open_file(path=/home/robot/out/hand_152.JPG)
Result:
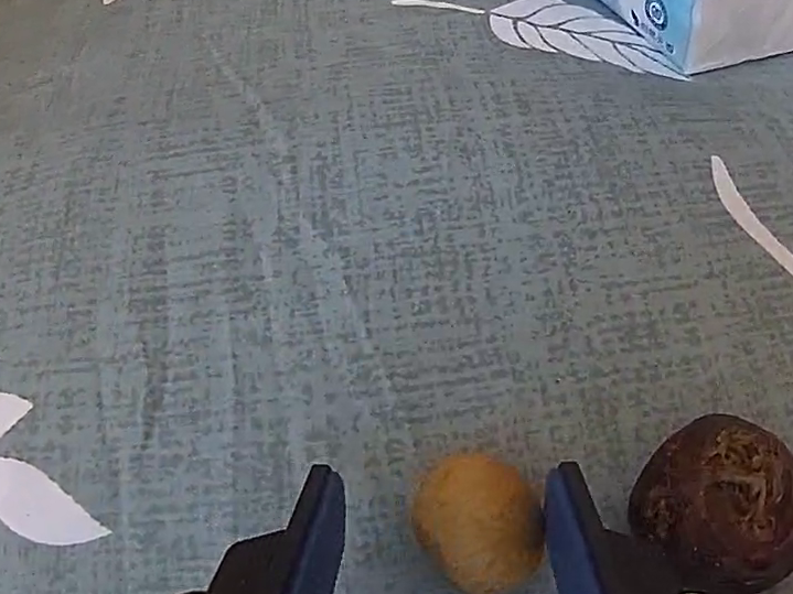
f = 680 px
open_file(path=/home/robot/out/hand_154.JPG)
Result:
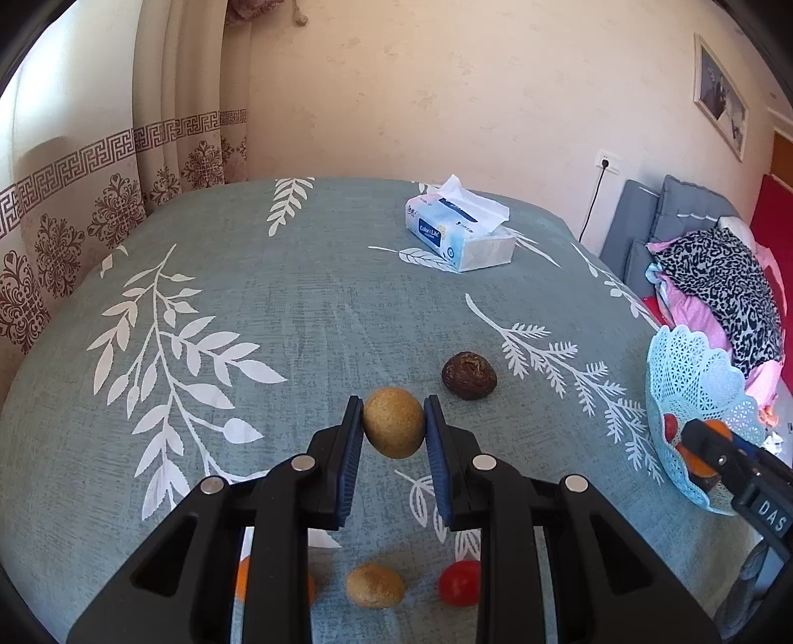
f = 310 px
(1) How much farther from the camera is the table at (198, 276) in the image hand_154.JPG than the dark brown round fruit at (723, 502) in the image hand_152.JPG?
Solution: 15.9 cm
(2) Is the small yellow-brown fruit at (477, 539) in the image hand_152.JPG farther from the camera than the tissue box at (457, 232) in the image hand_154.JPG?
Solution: no
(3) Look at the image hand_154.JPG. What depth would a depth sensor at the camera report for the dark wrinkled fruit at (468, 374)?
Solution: 21.0 cm
